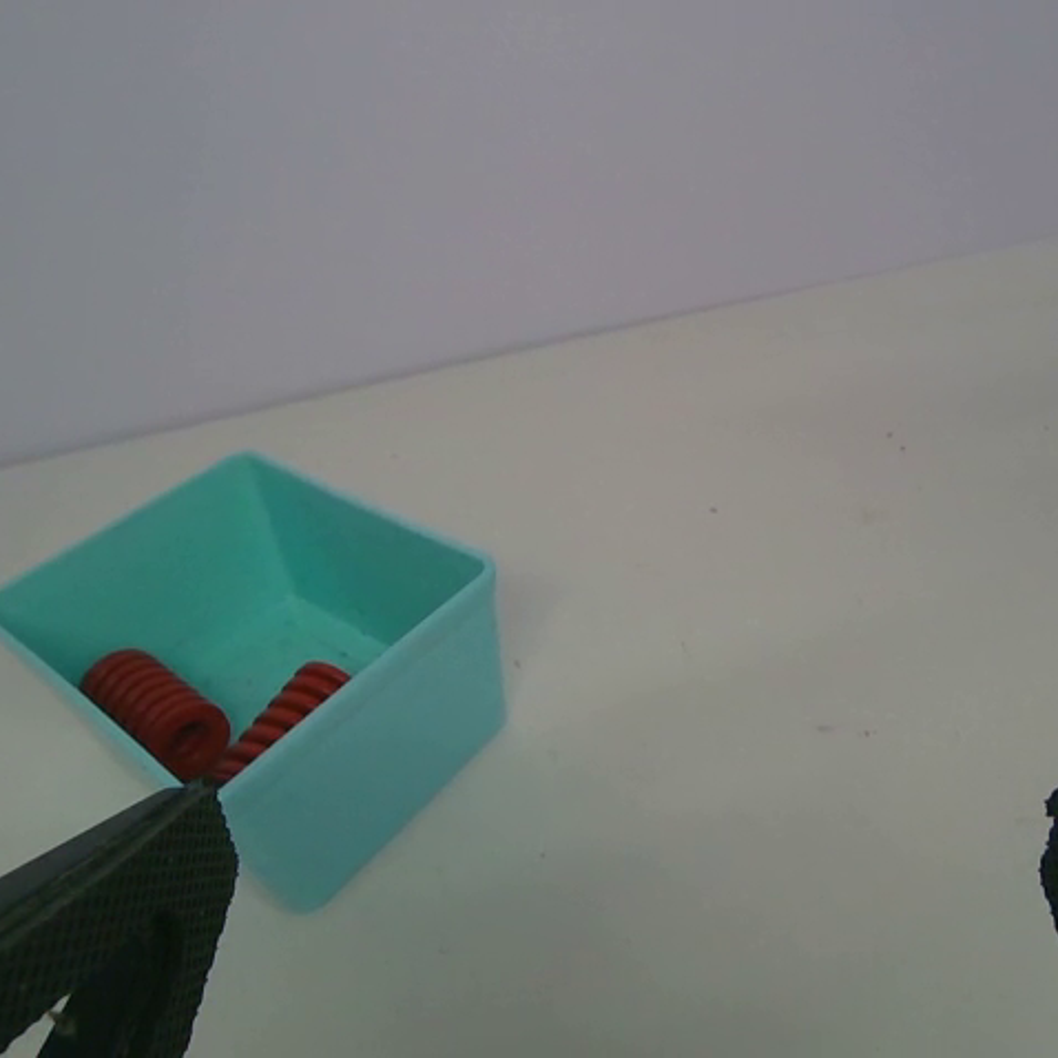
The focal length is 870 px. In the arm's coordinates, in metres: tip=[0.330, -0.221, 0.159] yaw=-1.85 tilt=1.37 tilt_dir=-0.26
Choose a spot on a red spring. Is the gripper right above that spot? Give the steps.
Red spring: at (149, 702)
Where the gripper would land: below the picture
Error right in the picture ≈ -0.169 m
Error up in the picture ≈ 0.141 m
Picture right, in the arm's axes = (cos(yaw), sin(yaw)) = (cos(-1.85), sin(-1.85)) = (-0.276, -0.961)
Picture up, in the arm's axes = (-sin(yaw), cos(yaw)) = (0.961, -0.276)
Move = error right * picture right + error up * picture up = -0.169 * (-0.276, -0.961) + 0.141 * (0.961, -0.276) = (0.182, 0.123) m
New position = tip + move = (0.330, -0.221) + (0.182, 0.123) = (0.512, -0.098) m
Distance to move = sqrt(0.182^2 + 0.123^2) = 0.220 m
Lined up (within 0.02 m)? 0.220 >= 0.02, so no
